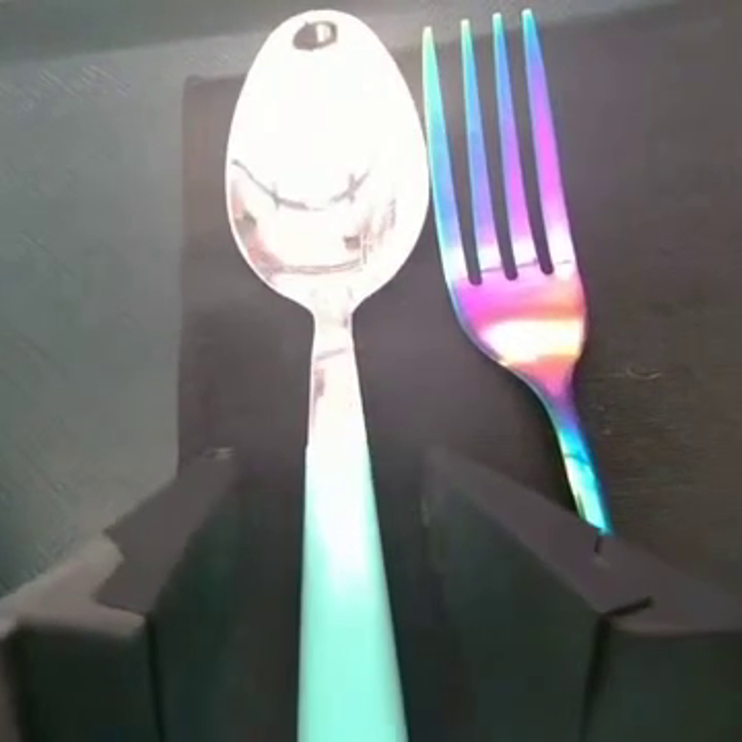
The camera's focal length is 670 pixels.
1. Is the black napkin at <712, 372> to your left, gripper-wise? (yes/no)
no
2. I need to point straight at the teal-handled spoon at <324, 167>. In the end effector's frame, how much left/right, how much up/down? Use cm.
0.2 cm left; 4.7 cm up
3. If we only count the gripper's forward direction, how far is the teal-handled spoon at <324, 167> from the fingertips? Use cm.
~4.0 cm
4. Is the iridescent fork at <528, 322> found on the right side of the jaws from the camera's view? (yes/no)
yes
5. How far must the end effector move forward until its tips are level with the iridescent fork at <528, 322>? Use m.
~0.018 m
